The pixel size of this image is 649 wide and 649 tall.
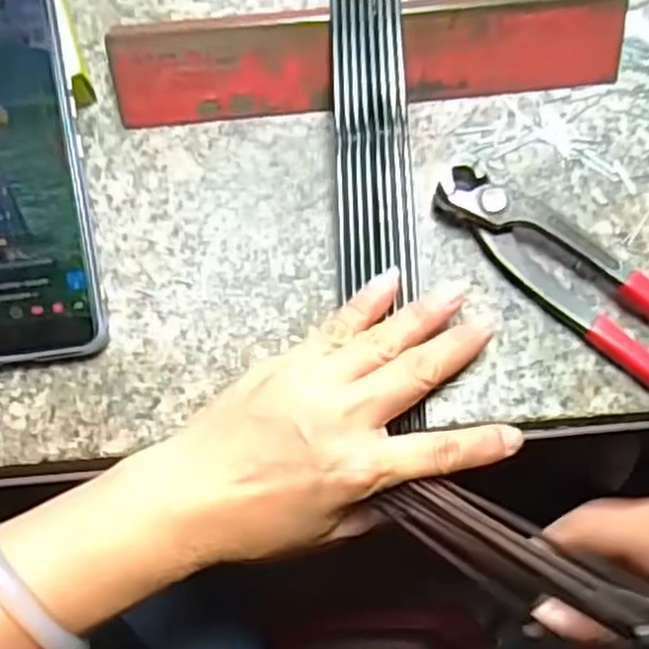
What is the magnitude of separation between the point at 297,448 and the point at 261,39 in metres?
0.189

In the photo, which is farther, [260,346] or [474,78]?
[474,78]

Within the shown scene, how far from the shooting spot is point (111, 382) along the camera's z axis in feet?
1.056

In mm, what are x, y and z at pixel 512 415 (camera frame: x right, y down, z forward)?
(85, 43, 320)

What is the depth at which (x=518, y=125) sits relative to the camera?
36.8cm

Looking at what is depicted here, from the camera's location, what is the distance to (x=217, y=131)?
363mm

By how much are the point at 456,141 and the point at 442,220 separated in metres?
0.040

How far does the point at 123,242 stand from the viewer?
345mm

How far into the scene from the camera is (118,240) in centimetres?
34.5

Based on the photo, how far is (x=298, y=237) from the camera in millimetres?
347

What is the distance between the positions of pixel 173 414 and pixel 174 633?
0.174 meters

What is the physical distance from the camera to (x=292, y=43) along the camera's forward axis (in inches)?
14.09

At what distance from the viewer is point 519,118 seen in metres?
0.370

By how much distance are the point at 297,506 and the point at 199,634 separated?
0.670 ft

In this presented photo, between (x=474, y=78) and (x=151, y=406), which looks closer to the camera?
(x=151, y=406)

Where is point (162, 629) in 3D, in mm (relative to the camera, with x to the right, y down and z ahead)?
(-99, 186, 406)

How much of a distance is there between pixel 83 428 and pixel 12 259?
7.7 centimetres

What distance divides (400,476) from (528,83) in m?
0.205

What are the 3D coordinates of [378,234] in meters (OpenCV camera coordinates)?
(0.024, -0.035, 0.333)

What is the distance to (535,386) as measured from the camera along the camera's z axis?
0.325 meters
